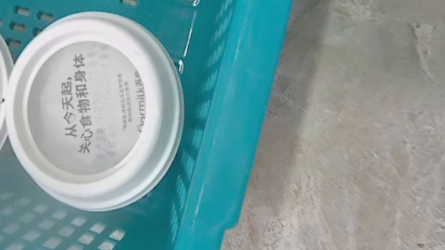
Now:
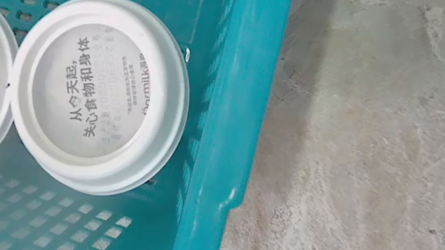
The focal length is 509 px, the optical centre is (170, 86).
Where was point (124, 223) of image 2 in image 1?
[117, 237]
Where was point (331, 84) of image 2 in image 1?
[322, 98]
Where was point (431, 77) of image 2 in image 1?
[420, 93]
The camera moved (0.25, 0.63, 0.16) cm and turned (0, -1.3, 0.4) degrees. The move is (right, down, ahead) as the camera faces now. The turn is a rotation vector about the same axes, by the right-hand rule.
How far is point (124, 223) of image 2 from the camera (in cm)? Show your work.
Same point in image 1: (117, 237)
Lens distortion: small, but non-square pixels can throw off triangulation
Depth ~ 24.6 cm
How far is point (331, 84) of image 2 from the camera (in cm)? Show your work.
Same point in image 1: (322, 98)
Lens distortion: small
Without the rotation = (322, 98) rotated by (0, 1.3, -0.4) degrees = (335, 97)
Parallax in y = 97 - 84 = 13 px
Pixels from centre = 97 - 86 = 11 px
Depth = (focal length * move down - pixels from centre * move ahead) / parallax = (509 * 0.63 - 11 * 0.16) / 13 = (320.67 - 1.76) / 13 = 318.91 / 13 = 24.5 cm
